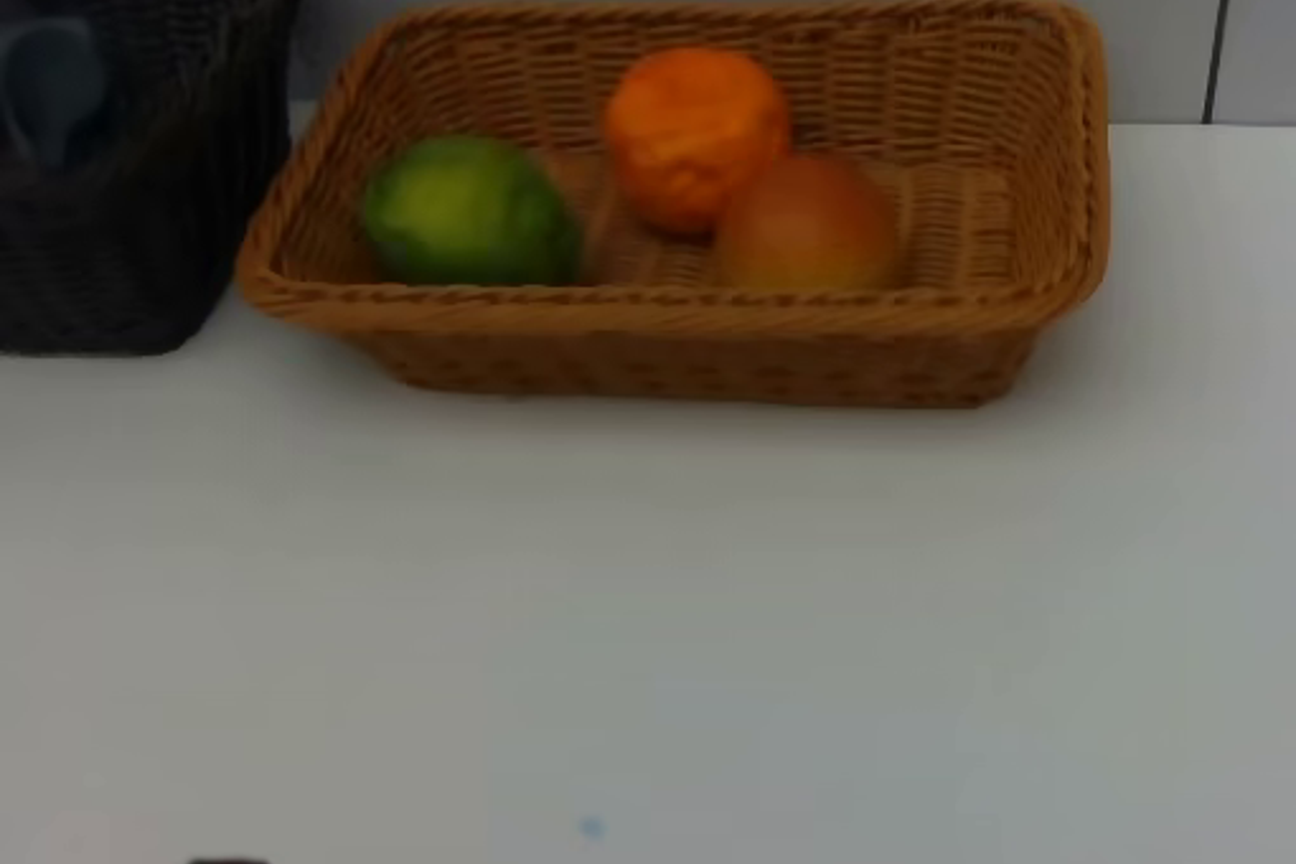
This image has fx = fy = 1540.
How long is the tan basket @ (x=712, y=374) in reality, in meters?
0.301 meters

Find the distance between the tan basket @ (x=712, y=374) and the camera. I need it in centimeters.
55.2 centimeters

